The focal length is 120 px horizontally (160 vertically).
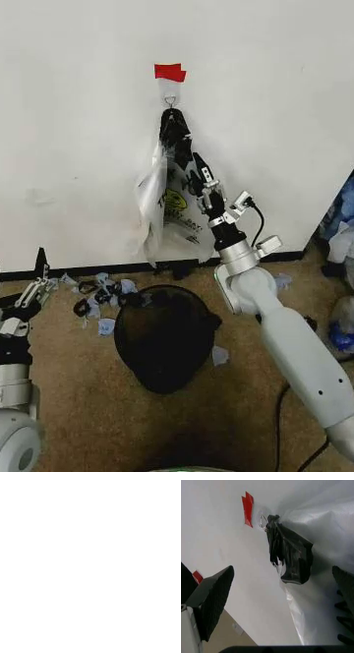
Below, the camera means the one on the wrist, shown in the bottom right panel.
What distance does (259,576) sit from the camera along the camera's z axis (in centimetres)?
38.8

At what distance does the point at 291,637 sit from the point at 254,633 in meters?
0.373

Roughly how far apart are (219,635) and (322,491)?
229.2cm

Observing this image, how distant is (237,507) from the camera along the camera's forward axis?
295 millimetres

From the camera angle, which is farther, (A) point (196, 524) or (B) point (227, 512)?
(A) point (196, 524)

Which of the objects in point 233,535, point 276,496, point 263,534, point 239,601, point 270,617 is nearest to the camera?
point 276,496

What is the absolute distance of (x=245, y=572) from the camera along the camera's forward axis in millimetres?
437

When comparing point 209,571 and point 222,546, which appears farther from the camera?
point 209,571

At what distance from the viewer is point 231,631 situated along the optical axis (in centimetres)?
205.2

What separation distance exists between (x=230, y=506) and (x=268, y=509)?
12.9cm

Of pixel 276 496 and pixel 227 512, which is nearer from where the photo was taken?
pixel 276 496

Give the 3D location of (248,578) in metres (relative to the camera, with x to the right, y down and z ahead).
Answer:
(-0.073, 0.035, 0.446)

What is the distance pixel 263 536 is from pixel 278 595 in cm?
15.6

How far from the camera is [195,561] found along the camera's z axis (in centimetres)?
80.7

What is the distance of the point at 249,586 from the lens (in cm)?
47.2

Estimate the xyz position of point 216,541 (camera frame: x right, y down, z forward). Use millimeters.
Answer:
(-202, -74, 464)

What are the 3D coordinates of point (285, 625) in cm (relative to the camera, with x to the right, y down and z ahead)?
(6.9, 16.5, 43.0)

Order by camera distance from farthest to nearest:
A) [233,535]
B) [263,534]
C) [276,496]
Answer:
1. [233,535]
2. [263,534]
3. [276,496]

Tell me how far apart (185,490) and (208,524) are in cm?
11.5

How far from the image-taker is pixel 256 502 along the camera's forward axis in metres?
0.247

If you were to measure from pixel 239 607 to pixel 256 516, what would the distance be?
0.504 m

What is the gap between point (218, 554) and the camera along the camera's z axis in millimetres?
504

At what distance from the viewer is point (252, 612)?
59.8 cm
